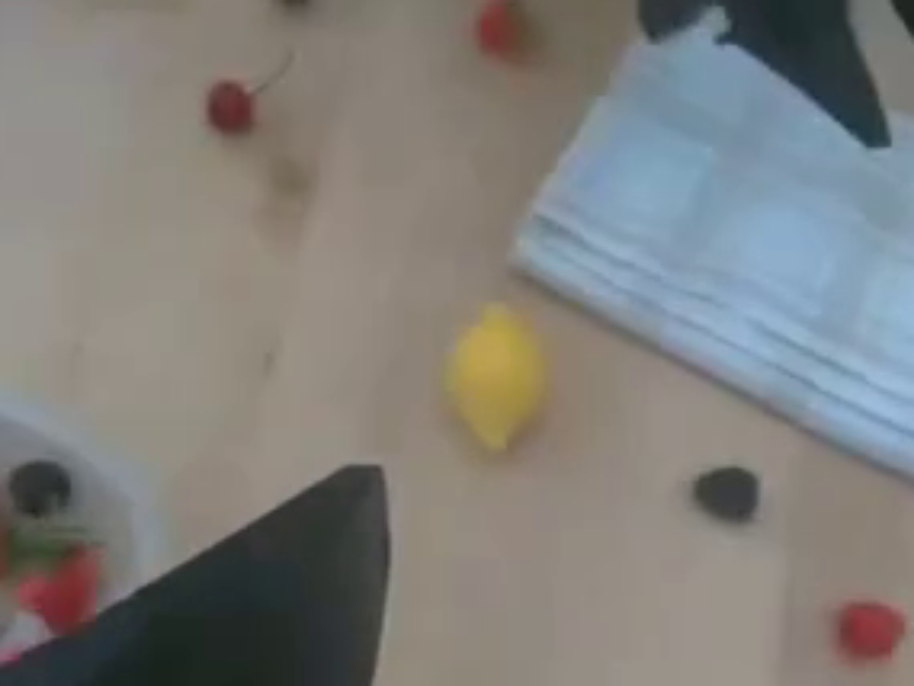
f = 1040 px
### Verify: width of the yellow lemon seen at [498, 360] > 22 millimetres?
Yes

### Give an estimate of the distance between the red berry seen at [867, 620] and the yellow lemon seen at [498, 360]. Give it in millimetres. Spell it out.
One hundred eighty-four millimetres

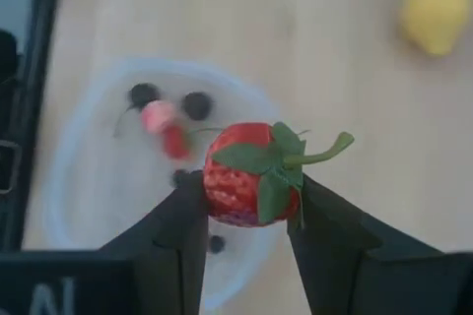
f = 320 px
### Verify: width of the small dark ball seen at [197, 99] > 10 millimetres?
Yes

